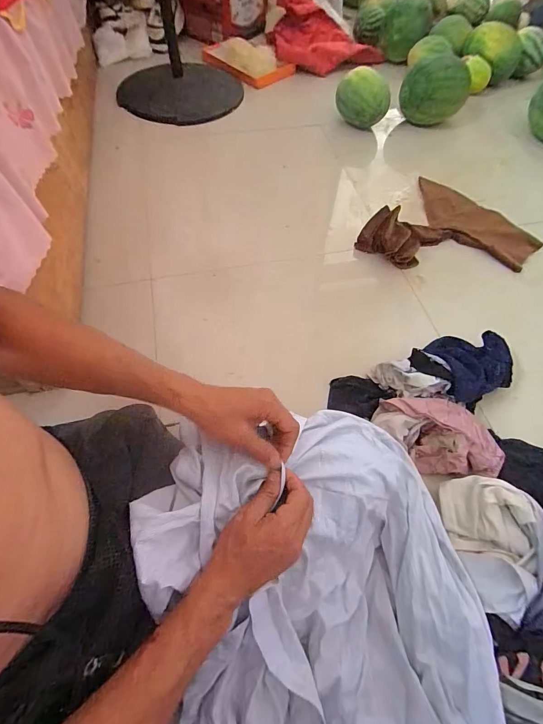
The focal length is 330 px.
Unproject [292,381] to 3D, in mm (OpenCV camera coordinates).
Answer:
(52, 47, 818)

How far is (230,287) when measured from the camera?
2.677 feet

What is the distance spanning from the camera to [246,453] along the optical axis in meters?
0.384

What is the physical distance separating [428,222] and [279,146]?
23.36 inches

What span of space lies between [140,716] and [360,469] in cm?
30.5

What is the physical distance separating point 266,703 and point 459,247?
3.165ft

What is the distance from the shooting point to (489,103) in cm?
120.2

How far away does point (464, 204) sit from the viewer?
911mm

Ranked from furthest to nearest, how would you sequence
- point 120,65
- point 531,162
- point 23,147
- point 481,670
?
point 120,65 > point 531,162 > point 23,147 > point 481,670

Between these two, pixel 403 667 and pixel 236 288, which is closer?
pixel 403 667

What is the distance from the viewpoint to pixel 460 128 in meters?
1.168

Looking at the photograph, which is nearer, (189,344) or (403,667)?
(403,667)

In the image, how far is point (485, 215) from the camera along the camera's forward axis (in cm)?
87.8

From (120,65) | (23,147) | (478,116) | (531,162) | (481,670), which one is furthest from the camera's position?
(120,65)

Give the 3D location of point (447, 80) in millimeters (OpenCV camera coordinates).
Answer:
(526, -840, 977)

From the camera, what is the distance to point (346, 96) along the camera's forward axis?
105.7 centimetres

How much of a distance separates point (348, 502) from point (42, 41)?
1.064 meters

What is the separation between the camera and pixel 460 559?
45.3 cm

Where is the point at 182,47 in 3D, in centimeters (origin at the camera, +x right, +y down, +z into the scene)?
(-35.6, -126.8, 133.6)

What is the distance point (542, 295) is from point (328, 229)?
0.535 meters

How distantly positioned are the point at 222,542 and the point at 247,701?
201mm

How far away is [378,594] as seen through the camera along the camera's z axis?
0.468m

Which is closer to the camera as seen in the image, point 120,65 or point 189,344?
point 189,344
